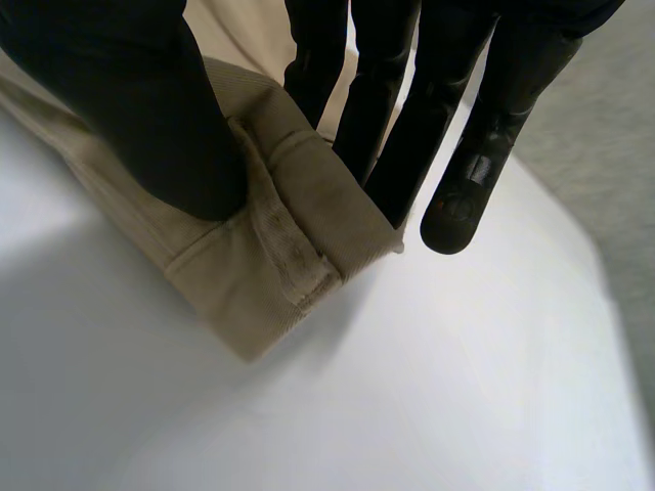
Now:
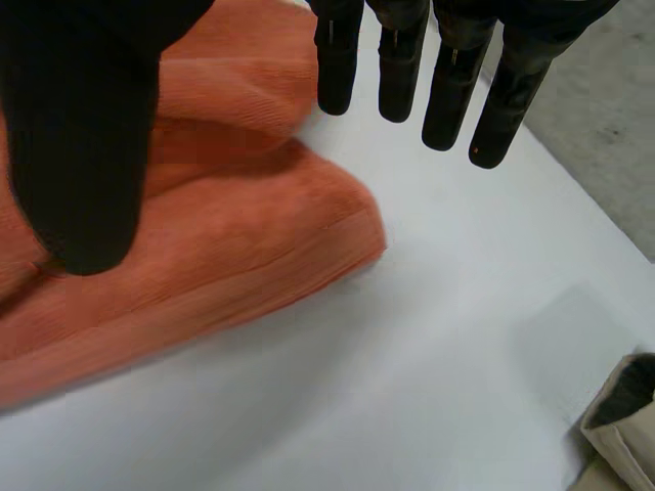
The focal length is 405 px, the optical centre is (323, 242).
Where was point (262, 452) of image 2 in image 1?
[74, 257]
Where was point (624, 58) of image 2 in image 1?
out of view
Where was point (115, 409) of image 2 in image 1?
out of view
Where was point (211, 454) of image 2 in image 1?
out of view
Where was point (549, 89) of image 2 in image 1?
out of view
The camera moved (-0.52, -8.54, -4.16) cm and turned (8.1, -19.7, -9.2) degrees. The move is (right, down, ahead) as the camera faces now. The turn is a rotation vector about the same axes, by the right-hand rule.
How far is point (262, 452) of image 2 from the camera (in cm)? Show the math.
Same point in image 1: (74, 257)
Lens distortion: small
Corrected for the turn = (74, 257) rotated by (-8.1, 19.7, 9.2) degrees = (233, 285)
Disparity in y = 285 - 452 = -167 px
Pixels from centre = 285 - 242 = 43 px
Depth = (focal length * move down - pixels from centre * move ahead) / disparity = (405 * (-8.54) - 43 * (-4.16)) / (-167) = (-3458.7 - (-178.88)) / (-167) = -3279.82 / (-167) = 19.6 cm
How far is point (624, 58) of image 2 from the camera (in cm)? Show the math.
Same point in image 1: out of view, so can't triangulate
Depth ≈ 52.8 cm
